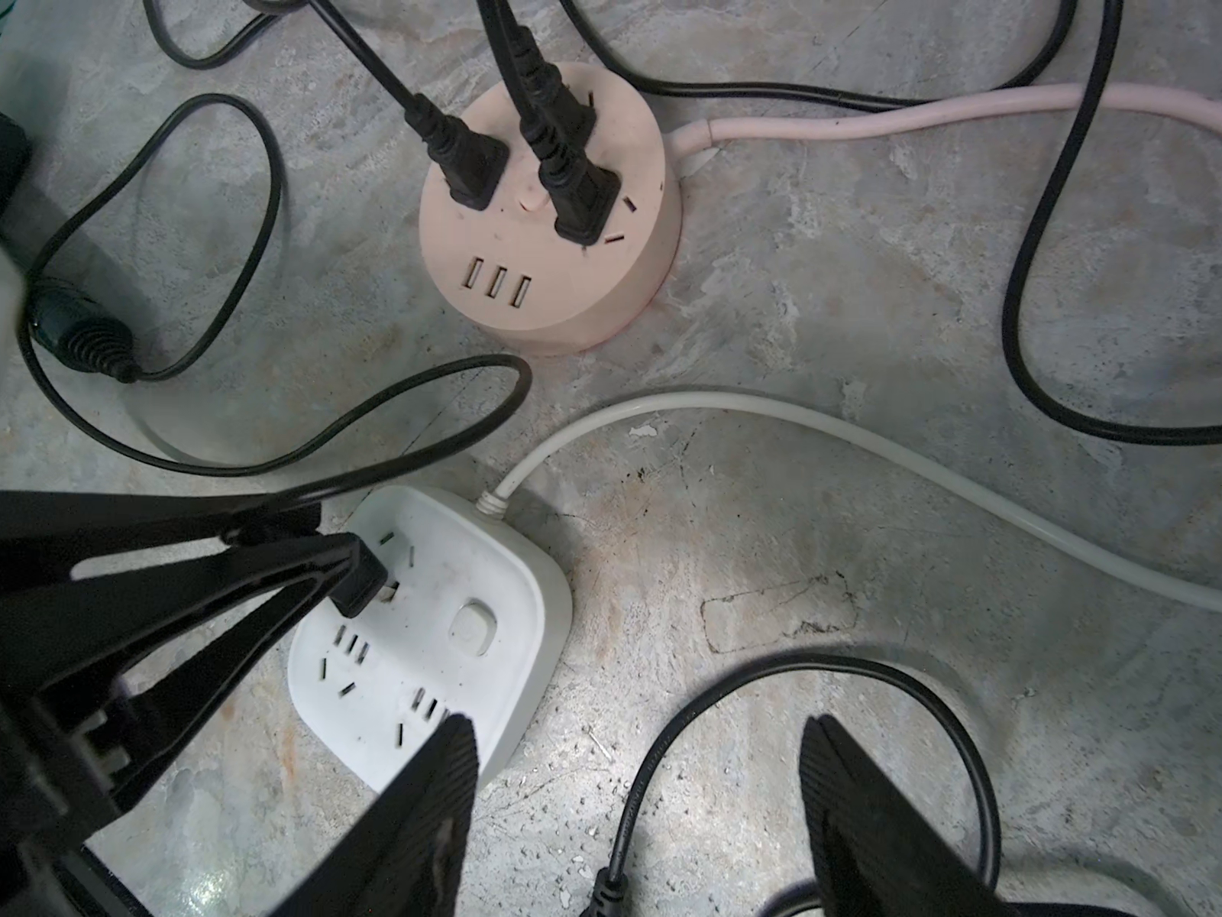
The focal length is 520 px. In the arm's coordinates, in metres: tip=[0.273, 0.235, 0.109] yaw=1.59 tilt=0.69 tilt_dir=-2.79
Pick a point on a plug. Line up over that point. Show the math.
Plug: at (469, 166)
Going straight down, the gripper lands at: (705, 650)
Gap right in the picture: about -0.083 m
Gap up in the picture: about 0.171 m
Picture right, in the arm's axes = (cos(yaw), sin(yaw)) = (cos(1.59), sin(1.59)) = (-0.019, 1.000)
Picture up, in the arm's axes = (-sin(yaw), cos(yaw)) = (-1.000, -0.019)
Move = gap right * picture right + gap up * picture up = -0.083 * (-0.019, 1.000) + 0.171 * (-1.000, -0.019) = (-0.169, -0.086) m
Goal = tip + move = (0.273, 0.235) + (-0.169, -0.086) = (0.104, 0.149) m
Distance to move = sqrt((-0.169)^2 + (-0.086)^2) = 0.190 m
Lined up to begin with (within 0.02 m)? 0.190 >= 0.02, so no
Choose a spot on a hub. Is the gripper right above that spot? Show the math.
Hub: at (472, 675)
Going straight down, the gripper lands at: (705, 650)
Gap right in the picture: about -0.080 m
Gap up in the picture: about -0.008 m
Picture right, in the arm's axes = (cos(yaw), sin(yaw)) = (cos(1.59), sin(1.59)) = (-0.019, 1.000)
Picture up, in the arm's axes = (-sin(yaw), cos(yaw)) = (-1.000, -0.019)
Move = gap right * picture right + gap up * picture up = -0.080 * (-0.019, 1.000) + (-0.008) * (-1.000, -0.019) = (0.010, -0.080) m
Goal = tip + move = (0.273, 0.235) + (0.010, -0.080) = (0.283, 0.155) m
Distance to move = sqrt(0.010^2 + (-0.080)^2) = 0.081 m
Lined up (within 0.02 m)? 0.081 >= 0.02, so no
